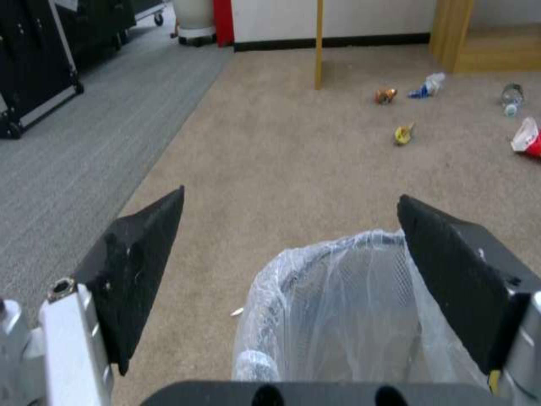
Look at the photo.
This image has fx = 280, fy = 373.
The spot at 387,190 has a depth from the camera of 75.8 centimetres.
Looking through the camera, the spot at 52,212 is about 80.3 centimetres away.
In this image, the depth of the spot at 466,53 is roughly 127.7 centimetres.
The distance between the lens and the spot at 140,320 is 9.8 centimetres.
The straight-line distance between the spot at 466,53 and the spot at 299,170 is 104.4 centimetres.
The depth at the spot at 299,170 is 85.1 centimetres.
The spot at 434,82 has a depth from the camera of 113.8 centimetres.
